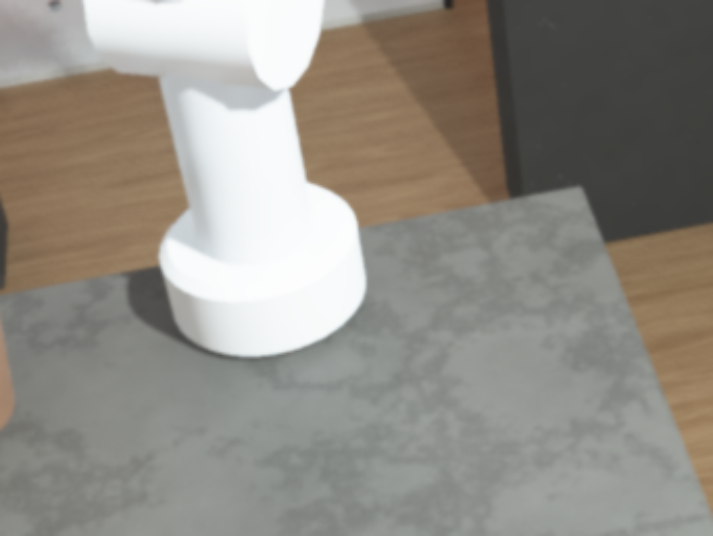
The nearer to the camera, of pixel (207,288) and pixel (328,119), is pixel (207,288).
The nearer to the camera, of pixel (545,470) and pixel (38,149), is pixel (545,470).
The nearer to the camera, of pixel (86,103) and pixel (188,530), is pixel (188,530).
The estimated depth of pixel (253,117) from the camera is 26.8 in.
